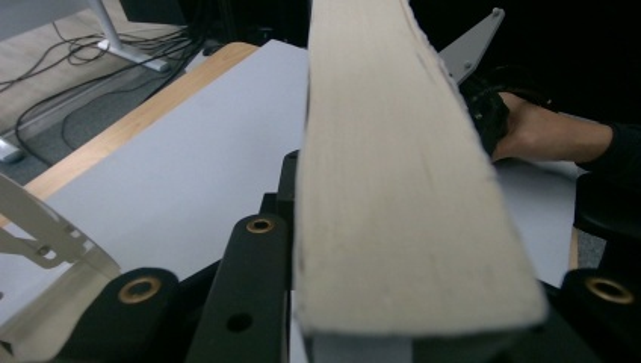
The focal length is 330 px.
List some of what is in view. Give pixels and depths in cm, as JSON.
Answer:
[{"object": "rack", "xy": [44, 235], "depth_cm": 26.9}]

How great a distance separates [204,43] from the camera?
188.8cm

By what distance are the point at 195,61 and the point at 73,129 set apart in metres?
0.673

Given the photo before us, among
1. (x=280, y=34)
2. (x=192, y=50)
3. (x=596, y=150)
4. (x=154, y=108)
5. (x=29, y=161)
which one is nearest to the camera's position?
(x=596, y=150)

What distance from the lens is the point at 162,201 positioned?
1.170 ft

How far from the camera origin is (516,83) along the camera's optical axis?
31.5cm

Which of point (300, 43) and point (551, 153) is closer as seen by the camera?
point (551, 153)

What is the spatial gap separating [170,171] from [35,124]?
1.524 meters

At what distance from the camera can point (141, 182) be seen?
376 millimetres

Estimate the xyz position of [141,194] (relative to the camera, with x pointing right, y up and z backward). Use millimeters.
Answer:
(-199, -15, -364)

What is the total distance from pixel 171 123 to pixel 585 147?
18.98 inches

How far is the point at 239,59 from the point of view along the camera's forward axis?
583mm

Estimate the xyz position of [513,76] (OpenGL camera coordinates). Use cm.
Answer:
(18.8, 10.2, -31.8)

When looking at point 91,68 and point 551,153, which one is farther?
point 91,68

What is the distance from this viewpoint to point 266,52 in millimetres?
562

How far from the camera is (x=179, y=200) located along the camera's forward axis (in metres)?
0.358

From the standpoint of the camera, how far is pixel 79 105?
1.529m

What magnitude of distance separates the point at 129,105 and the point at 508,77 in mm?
1643
